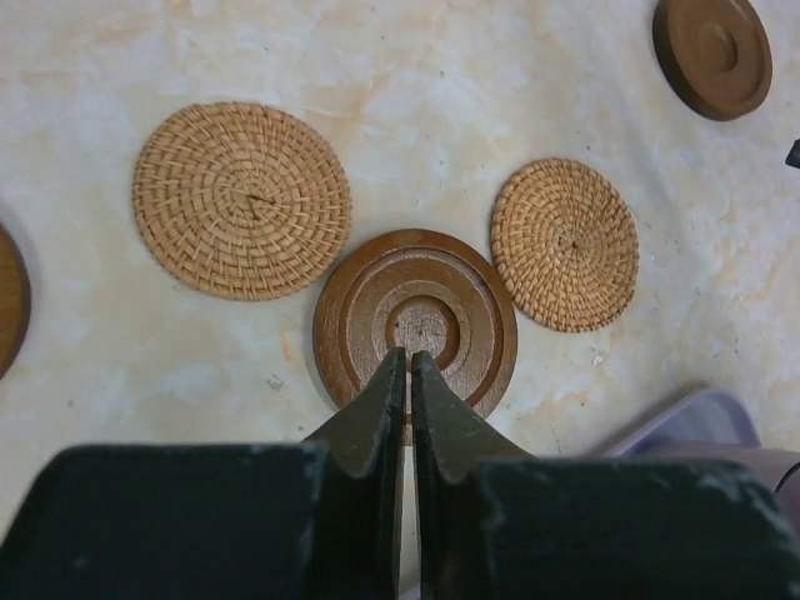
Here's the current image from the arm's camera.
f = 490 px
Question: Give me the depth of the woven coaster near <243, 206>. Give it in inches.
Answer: 9.0

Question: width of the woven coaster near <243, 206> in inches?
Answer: 3.8

